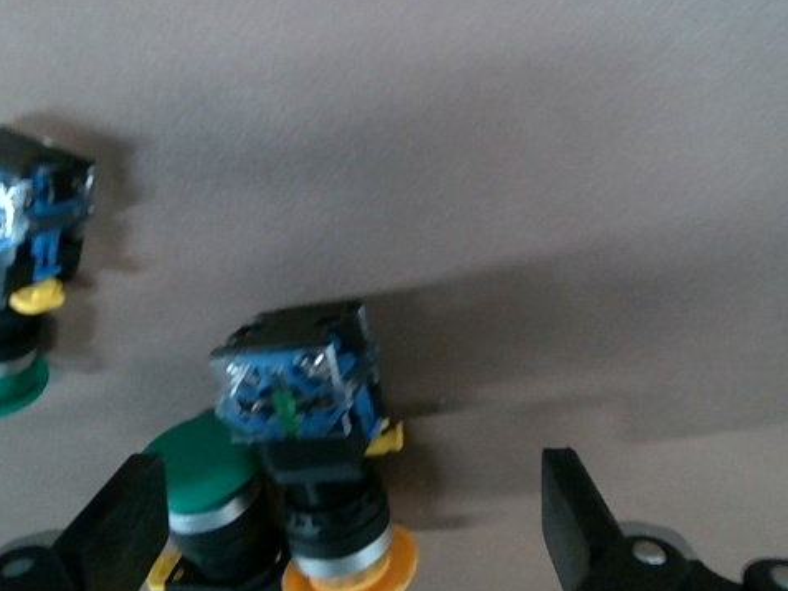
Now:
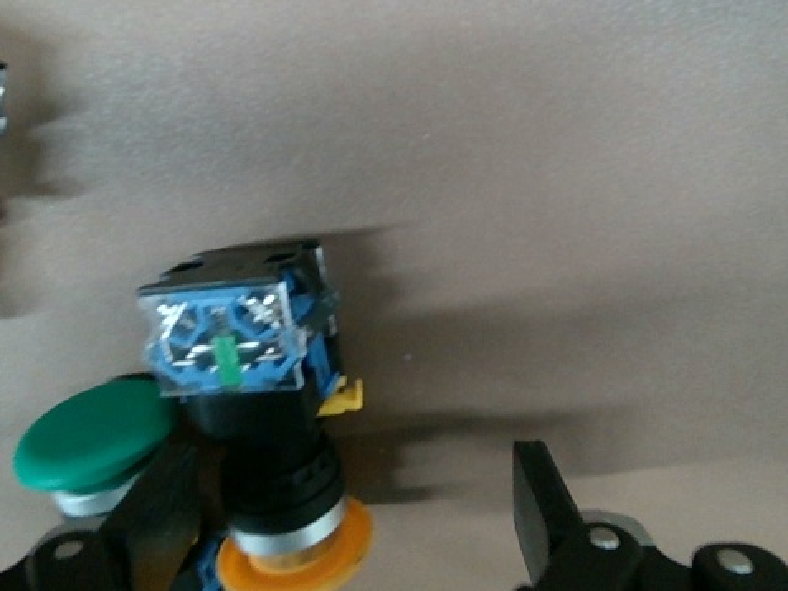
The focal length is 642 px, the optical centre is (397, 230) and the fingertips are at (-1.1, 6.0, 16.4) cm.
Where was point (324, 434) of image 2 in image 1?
[371, 472]
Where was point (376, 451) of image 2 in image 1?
[417, 482]
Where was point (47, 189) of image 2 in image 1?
[128, 262]
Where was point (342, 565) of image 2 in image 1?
[391, 585]
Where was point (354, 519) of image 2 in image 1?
[400, 544]
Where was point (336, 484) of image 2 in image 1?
[382, 514]
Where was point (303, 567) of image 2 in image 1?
[356, 587]
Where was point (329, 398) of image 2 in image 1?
[374, 441]
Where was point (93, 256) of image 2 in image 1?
[169, 317]
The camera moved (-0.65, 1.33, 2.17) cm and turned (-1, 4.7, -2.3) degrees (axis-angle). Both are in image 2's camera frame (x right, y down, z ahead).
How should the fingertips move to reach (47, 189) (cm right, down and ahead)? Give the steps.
Same point in image 1: (128, 262)
Lens distortion: small
With the camera's turn undone = (128, 262) rotated by (1, -4.7, 2.3) degrees = (63, 239)
Parallax in y = 239 - 189 = 50 px
Pixels from centre = 239 - 230 = 9 px
Depth = (focal length * move down - pixels from centre * move ahead) / parallax = (642 * 1.33 - 9 * 2.17) / 50 = (853.86 - 19.53) / 50 = 834.33 / 50 = 16.7 cm
Right of the camera = (x - centre x) * depth / focal length = (47 - 397) * 16.7 / 642 = -9.1 cm
Down from the camera = (y - centre y) * depth / focal length = (189 - 230) * 16.7 / 642 = -1.1 cm
From the fingertips = (right, down, depth) - fingertips = (-9.1, -1.1, 16.7) - (-1.1, 6.0, 16.4) = (-8.0, -7.1, 0.3) cm
Between the fingers? no
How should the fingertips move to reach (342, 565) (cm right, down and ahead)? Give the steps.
Same point in image 1: (391, 585)
Lens distortion: small
With the camera's turn undone = (391, 585) rotated by (1, -4.7, 2.3) degrees = (325, 571)
Parallax in x = 325 - 342 = -17 px
Pixels from centre = 325 - 397 = -72 px
Depth = (focal length * move right - pixels from centre * move ahead) / parallax = (642 * (-0.65) - (-72) * 2.17) / (-17) = (-417.3 - (-156.24)) / (-17) = -261.06 / (-17) = 15.4 cm
Right of the camera = (x - centre x) * depth / focal length = (342 - 397) * 15.4 / 642 = -1.3 cm
Down from the camera = (y - centre y) * depth / focal length = (565 - 230) * 15.4 / 642 = 8.0 cm
From the fingertips = (right, down, depth) - fingertips = (-1.3, 8.0, 15.4) - (-1.1, 6.0, 16.4) = (-0.2, 2.0, -1.0) cm
Between the fingers? no
